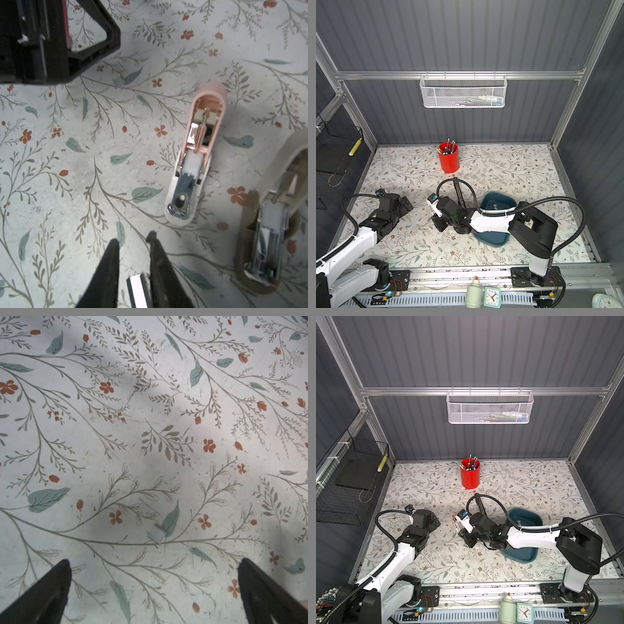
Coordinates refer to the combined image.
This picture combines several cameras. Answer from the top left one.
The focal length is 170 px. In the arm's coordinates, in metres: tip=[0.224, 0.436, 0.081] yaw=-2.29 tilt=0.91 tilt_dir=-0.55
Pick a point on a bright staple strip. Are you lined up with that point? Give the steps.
Bright staple strip: pixel (137, 290)
Where the gripper would land if it went straight down: (149, 242)
Error right in the picture ≈ -0.011 m
Error up in the picture ≈ -0.035 m
Picture right, in the arm's axes = (cos(yaw), sin(yaw)) = (cos(-2.29), sin(-2.29)) = (-0.659, -0.752)
Picture up, in the arm's axes = (-sin(yaw), cos(yaw)) = (0.752, -0.659)
Move = error right × picture right + error up × picture up = -0.011 × (-0.659, -0.752) + (-0.035) × (0.752, -0.659) = (-0.019, 0.031) m
Goal = tip + move = (0.224, 0.436) + (-0.019, 0.031) = (0.205, 0.467) m
Distance to move = √((-0.019)² + 0.031²) = 0.036 m
Lined up (within 0.02 m)? 0.036 ≥ 0.02, so no
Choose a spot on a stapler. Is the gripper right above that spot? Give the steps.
Stapler: pixel (190, 159)
Where the gripper would land if it went straight down: (149, 242)
Error right in the picture ≈ 0.043 m
Error up in the picture ≈ 0.062 m
Picture right, in the arm's axes = (cos(yaw), sin(yaw)) = (cos(-2.29), sin(-2.29)) = (-0.659, -0.752)
Picture up, in the arm's axes = (-sin(yaw), cos(yaw)) = (0.752, -0.659)
Move = error right × picture right + error up × picture up = 0.043 × (-0.659, -0.752) + 0.062 × (0.752, -0.659) = (0.018, -0.073) m
Goal = tip + move = (0.224, 0.436) + (0.018, -0.073) = (0.242, 0.363) m
Distance to move = √(0.018² + (-0.073)²) = 0.075 m
Lined up (within 0.02 m)? 0.075 ≥ 0.02, so no
